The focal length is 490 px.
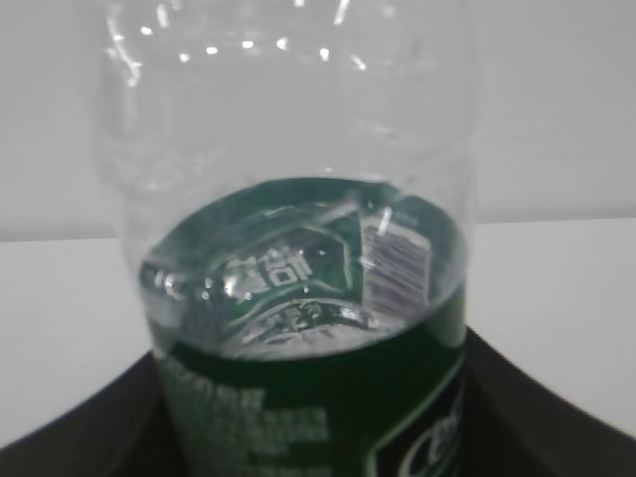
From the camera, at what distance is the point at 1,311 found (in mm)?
359

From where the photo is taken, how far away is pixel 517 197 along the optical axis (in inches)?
15.69

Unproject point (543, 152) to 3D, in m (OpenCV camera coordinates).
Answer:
(0.171, -0.052, 0.378)

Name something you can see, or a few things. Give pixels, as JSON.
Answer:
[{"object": "bottle", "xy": [298, 297]}]

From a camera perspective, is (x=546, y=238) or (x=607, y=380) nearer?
(x=607, y=380)

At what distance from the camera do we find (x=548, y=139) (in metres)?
0.373

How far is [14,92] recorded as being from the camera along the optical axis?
1.201ft

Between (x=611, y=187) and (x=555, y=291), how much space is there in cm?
13.5

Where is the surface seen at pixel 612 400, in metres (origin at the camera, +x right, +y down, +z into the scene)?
(0.149, 0.092, 0.250)

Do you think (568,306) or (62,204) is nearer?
(568,306)

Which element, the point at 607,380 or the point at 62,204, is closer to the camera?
the point at 607,380

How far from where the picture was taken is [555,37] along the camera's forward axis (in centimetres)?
33.1

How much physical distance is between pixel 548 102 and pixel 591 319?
15.7 cm

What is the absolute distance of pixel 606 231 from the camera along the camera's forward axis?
35.8cm

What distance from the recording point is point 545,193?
398mm

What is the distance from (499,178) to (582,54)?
0.337ft

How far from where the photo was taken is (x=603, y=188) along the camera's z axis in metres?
0.396
